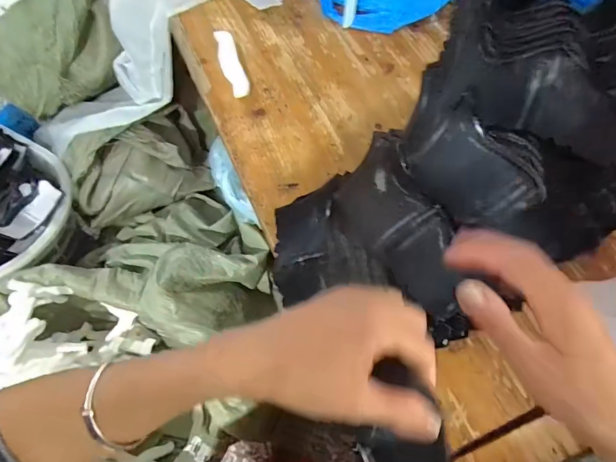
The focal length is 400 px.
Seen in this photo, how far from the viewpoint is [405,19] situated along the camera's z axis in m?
0.69

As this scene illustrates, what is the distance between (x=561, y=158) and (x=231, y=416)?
2.148 feet

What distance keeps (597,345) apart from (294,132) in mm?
443

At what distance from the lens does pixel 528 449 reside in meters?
0.38

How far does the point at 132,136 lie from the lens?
100.5cm

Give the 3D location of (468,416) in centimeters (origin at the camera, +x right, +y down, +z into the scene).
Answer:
(16.0, 18.5, 39.9)

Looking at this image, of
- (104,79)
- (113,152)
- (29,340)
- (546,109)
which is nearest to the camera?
(546,109)

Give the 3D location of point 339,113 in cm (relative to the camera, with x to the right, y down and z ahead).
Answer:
(4.5, -17.3, 58.7)

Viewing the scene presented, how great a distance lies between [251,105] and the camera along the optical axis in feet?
1.96

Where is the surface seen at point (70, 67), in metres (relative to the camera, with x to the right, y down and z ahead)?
(-0.667, -0.458, 1.113)

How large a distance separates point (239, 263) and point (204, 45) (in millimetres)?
436

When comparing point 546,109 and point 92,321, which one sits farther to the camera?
point 92,321

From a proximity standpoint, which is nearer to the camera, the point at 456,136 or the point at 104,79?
the point at 456,136

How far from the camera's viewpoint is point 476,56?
39.5cm

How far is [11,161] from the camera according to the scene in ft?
3.69

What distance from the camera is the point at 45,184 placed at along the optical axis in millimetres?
1019

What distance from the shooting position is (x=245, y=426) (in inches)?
29.15

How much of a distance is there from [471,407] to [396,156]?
27.0 centimetres

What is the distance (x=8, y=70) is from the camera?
3.723 feet

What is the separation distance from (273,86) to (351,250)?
1.096 feet

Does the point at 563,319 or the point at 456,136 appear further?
the point at 456,136

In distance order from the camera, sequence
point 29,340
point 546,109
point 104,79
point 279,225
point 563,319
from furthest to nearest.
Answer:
point 104,79 → point 29,340 → point 279,225 → point 546,109 → point 563,319

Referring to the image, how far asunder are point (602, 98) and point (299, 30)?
48.2cm
